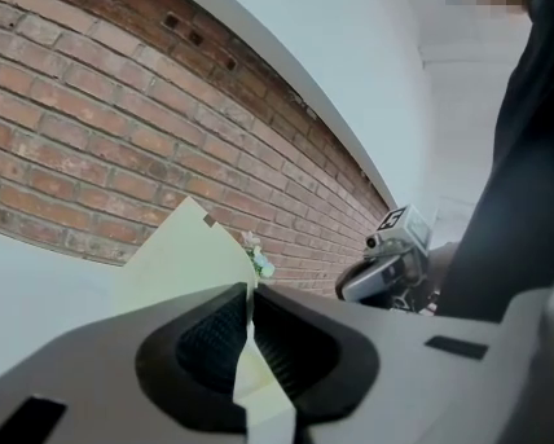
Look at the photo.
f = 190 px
Tell me how far it is between the point at column 322, row 122 and the point at column 272, row 88. Answer in centimeters.
30.1
Find the distance between the point at column 322, row 122 and the camera. Answer in centimeters.
75.9
Can you tell me whether the point at column 388, row 55 or the point at column 215, row 121 is closer to the camera?
point at column 215, row 121
